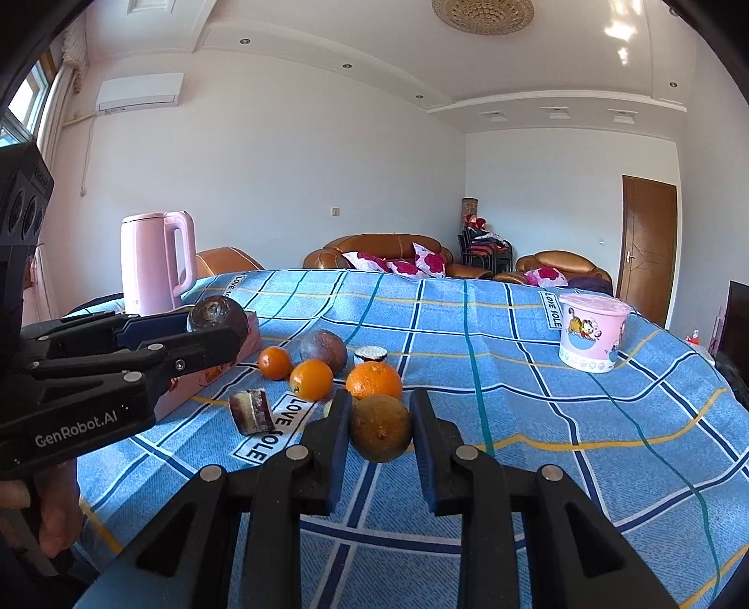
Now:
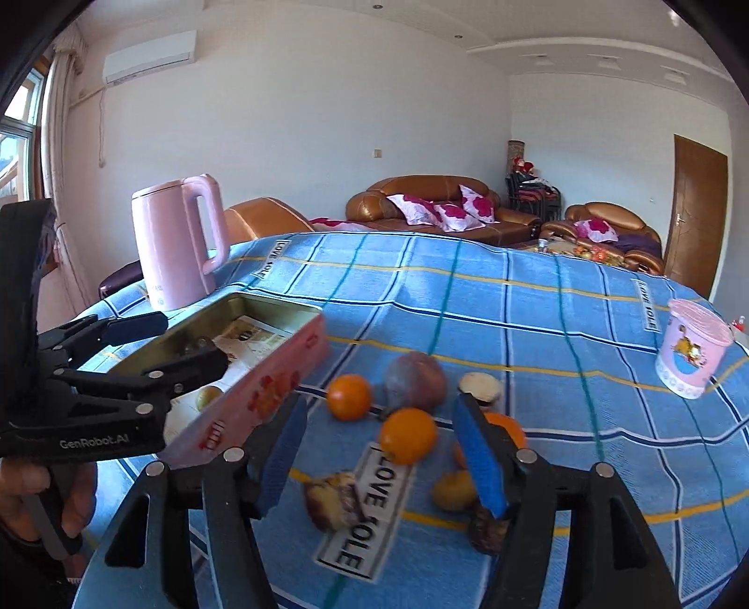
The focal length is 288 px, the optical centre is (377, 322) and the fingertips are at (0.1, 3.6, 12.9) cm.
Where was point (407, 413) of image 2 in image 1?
[310, 362]
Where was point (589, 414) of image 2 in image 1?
[472, 377]
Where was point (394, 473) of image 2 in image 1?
[300, 407]
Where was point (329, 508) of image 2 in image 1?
[243, 404]
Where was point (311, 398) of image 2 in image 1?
[248, 369]
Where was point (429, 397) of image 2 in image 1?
[331, 356]
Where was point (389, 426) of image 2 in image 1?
[296, 370]
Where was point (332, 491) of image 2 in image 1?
[247, 394]
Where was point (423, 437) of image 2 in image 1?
[321, 380]
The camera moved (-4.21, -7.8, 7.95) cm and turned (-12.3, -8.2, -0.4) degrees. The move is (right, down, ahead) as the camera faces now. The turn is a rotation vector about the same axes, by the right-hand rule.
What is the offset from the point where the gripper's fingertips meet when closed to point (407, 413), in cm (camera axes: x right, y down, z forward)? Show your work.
Match in image 1: (310, 362)
Lens distortion: small
Corrected for the turn = (310, 362) rotated by (12.3, 8.2, 0.4) degrees = (353, 299)
Shift in y = 299 - 413 = -114 px
Pixels from centre = 299 - 322 = -23 px
Depth = (focal length · move down - pixels from centre · move ahead) / shift = (288 · (-7.8) - (-23) · 7.95) / (-114) = (-2246.4 - (-182.85)) / (-114) = -2063.55 / (-114) = 18.1 cm
Right of the camera ≈ 2.0 cm
Down from the camera ≈ 6.0 cm
From the fingertips = (right, down, depth) - fingertips = (2.0, 6.0, 18.1) - (0.1, 3.6, 12.9) = (1.9, 2.4, 5.2) cm
Between the fingers? no
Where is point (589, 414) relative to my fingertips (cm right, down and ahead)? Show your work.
Match in image 1: (472, 377)
Lens distortion: too large to triangulate
Estimated depth ≈ 18.3 cm
Right of the camera ≈ 17.6 cm
Down from the camera ≈ 7.7 cm
From the fingertips = (right, down, depth) - fingertips = (17.6, 7.7, 18.3) - (0.1, 3.6, 12.9) = (17.5, 4.1, 5.4) cm
Between the fingers? no
